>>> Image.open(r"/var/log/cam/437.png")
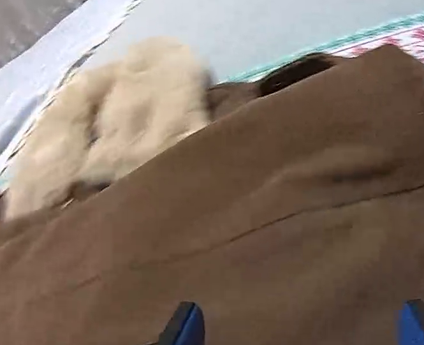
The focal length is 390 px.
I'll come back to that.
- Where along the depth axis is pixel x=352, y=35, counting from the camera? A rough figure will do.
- 33 cm
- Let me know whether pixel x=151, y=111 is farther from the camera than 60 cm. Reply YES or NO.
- NO
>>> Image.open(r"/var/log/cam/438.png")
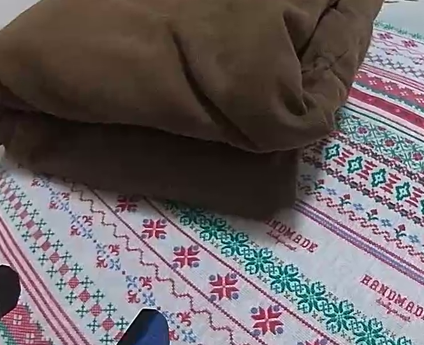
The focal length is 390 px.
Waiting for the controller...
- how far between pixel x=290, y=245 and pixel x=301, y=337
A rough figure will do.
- 5 cm
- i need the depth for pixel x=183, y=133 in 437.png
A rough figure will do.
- 33 cm
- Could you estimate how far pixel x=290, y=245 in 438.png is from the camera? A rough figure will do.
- 19 cm
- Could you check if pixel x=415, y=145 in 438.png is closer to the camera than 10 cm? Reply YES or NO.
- NO
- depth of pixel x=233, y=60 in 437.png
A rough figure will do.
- 41 cm
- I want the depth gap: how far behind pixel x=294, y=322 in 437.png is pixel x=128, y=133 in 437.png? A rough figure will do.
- 19 cm
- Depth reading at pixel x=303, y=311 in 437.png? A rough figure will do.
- 16 cm
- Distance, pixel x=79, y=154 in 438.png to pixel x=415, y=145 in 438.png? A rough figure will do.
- 22 cm
